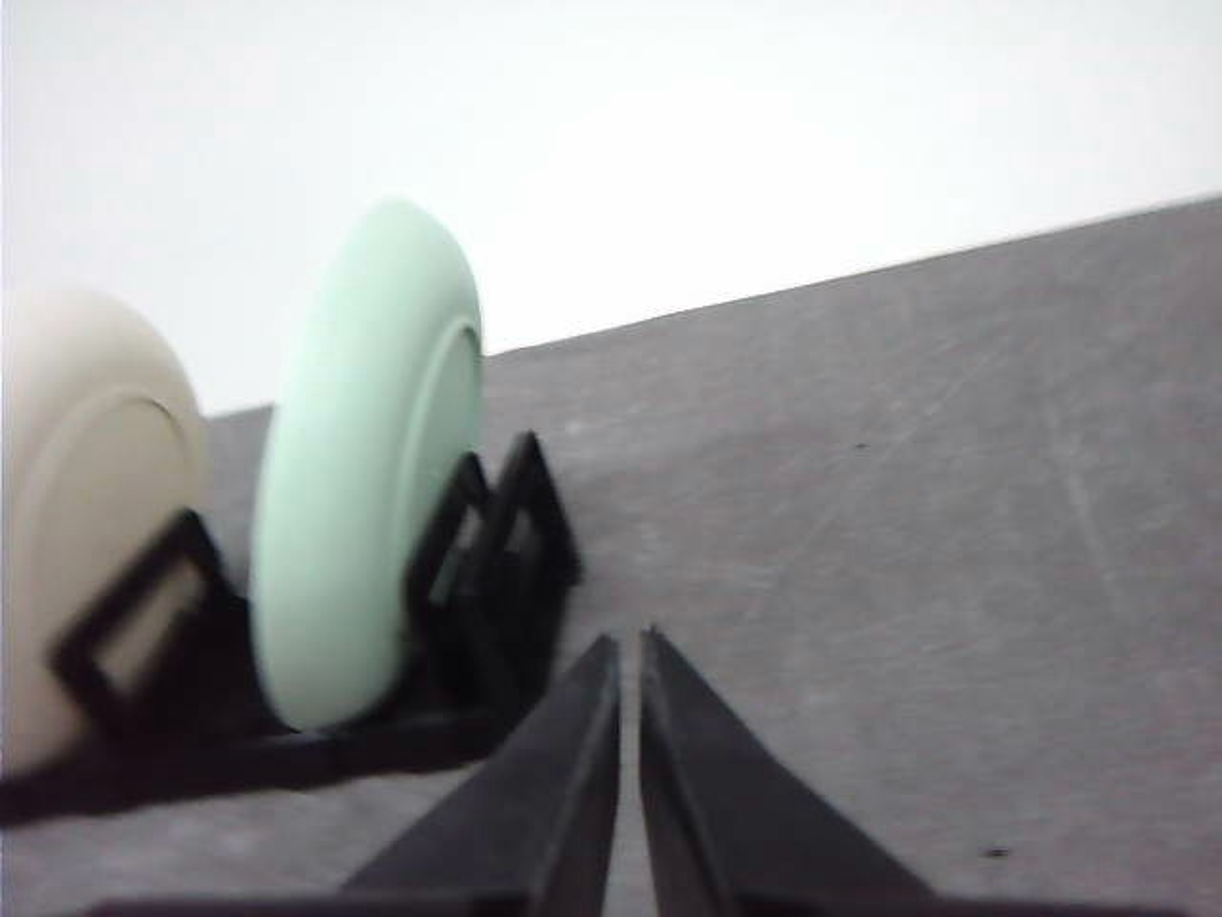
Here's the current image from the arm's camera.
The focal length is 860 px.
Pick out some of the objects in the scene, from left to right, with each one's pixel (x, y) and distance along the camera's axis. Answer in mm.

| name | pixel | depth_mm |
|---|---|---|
| beige plate | [104, 430] | 338 |
| mint green plate | [377, 409] | 254 |
| black dish rack | [487, 583] | 298 |

